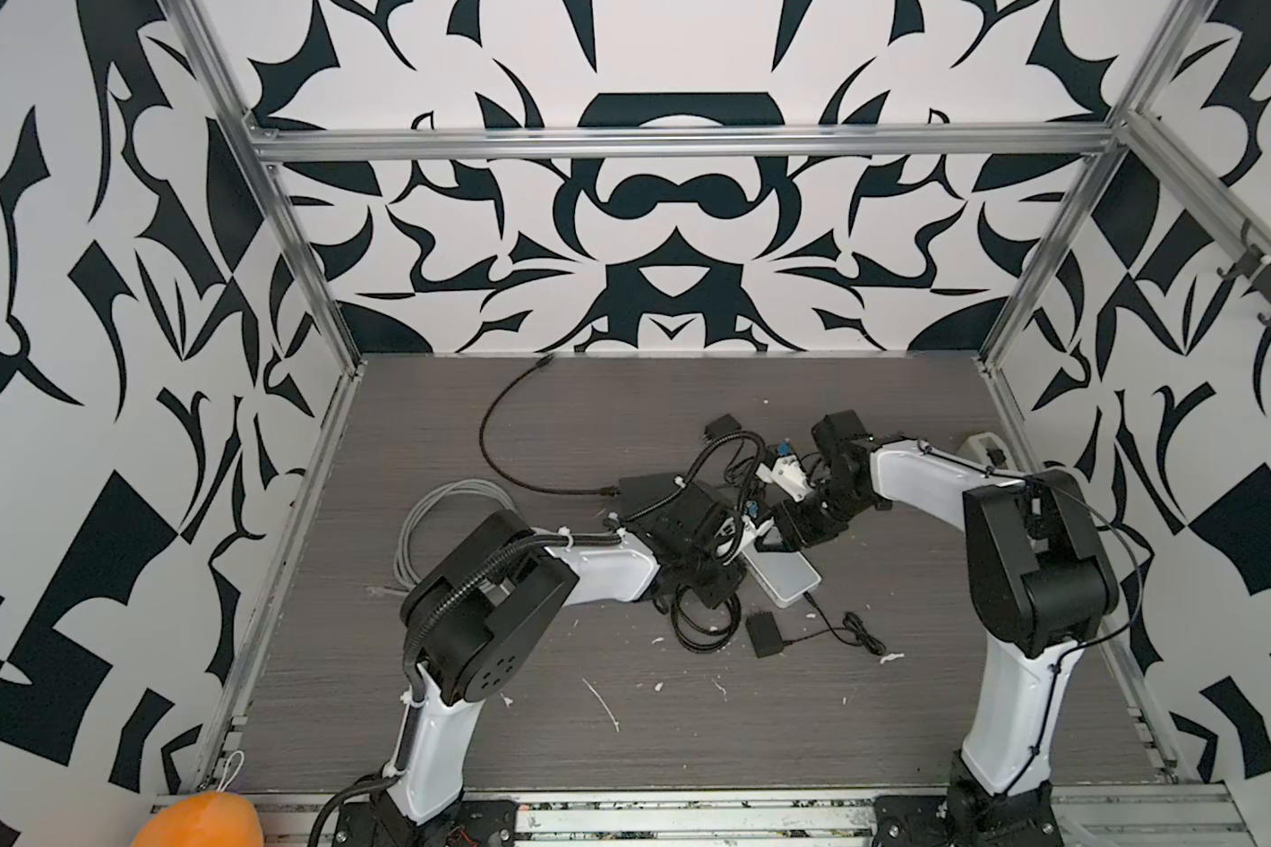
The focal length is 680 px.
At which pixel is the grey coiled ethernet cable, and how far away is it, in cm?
(419, 508), 101.6 cm
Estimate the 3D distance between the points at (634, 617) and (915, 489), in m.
0.426
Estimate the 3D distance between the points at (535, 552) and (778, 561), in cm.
48.6
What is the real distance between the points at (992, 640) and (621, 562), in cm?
32.9
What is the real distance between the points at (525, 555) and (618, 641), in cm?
38.6
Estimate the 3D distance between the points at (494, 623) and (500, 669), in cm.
4.4
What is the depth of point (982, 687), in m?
0.641
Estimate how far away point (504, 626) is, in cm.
51.4
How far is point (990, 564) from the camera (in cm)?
55.0
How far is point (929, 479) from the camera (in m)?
0.657
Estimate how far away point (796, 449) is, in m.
0.918
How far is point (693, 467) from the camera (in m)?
0.787
